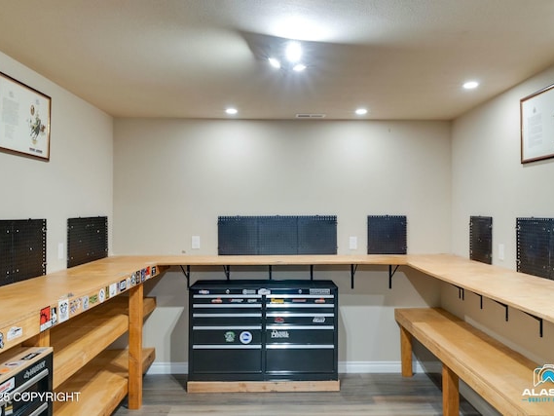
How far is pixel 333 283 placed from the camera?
3.48 meters

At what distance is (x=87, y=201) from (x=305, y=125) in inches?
87.3

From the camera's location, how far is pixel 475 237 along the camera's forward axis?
10.4 feet

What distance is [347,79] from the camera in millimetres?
2549

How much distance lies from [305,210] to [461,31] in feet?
7.20

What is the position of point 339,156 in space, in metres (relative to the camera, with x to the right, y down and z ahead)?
(0.66, -0.54, 3.72)

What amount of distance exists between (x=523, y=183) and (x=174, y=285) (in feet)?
10.6

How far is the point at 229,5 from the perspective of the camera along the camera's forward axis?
1.65 m

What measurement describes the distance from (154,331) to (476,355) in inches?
116

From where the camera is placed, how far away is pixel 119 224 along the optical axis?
3.70 m

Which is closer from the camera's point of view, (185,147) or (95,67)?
(95,67)

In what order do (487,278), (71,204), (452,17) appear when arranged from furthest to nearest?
1. (71,204)
2. (487,278)
3. (452,17)

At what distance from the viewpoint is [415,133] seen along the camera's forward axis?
3.71 metres

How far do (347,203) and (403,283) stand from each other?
3.39 ft

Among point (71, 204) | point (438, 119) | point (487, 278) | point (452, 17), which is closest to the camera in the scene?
point (452, 17)

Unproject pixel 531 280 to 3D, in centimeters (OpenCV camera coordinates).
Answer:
(166, 47, 228)

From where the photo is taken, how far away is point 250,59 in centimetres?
224

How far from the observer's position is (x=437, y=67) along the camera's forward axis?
2334 mm

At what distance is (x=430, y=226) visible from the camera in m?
3.69

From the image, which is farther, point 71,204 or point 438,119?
point 438,119

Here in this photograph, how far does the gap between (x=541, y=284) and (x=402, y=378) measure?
1884 millimetres

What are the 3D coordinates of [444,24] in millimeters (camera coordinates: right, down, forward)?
(853, -932, 1788)

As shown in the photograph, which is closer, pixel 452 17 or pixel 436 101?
pixel 452 17
